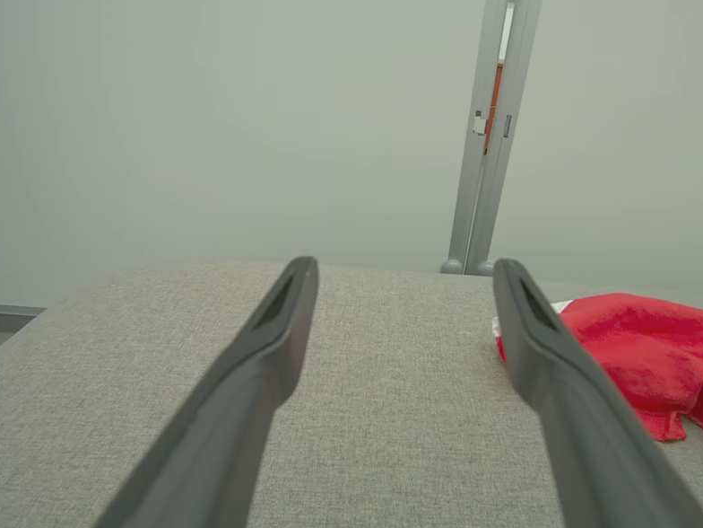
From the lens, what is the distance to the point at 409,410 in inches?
11.44

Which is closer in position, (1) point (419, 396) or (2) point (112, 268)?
(1) point (419, 396)

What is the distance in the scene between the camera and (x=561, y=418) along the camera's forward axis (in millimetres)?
68

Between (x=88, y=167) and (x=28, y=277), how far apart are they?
0.276 m

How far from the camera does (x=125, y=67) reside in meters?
0.686

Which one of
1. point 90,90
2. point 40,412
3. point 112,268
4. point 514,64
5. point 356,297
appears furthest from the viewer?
point 112,268

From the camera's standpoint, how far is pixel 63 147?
75.2 cm

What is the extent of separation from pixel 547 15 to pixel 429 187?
308mm

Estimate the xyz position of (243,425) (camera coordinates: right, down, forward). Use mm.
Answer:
(-17, 26, 74)

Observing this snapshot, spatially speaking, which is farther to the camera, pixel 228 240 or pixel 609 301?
pixel 228 240

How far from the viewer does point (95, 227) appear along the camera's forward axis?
32.15 inches

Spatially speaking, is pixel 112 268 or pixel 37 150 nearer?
pixel 37 150

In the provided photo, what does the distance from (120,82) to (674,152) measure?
0.895 metres

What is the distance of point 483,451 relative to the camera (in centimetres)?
26.4

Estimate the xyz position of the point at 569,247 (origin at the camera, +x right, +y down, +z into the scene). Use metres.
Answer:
(0.395, -0.030, 0.763)

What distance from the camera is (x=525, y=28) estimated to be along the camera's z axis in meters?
0.614

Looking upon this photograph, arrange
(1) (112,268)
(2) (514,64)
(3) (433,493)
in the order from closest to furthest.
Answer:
1. (3) (433,493)
2. (2) (514,64)
3. (1) (112,268)

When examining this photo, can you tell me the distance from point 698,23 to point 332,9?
1.782 feet

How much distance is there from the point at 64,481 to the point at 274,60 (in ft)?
1.954

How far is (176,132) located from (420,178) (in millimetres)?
405

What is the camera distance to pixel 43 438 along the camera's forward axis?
0.913 feet

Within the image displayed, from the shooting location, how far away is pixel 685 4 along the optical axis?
0.573 m

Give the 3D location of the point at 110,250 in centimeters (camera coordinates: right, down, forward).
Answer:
(-43.7, -2.4, 83.7)
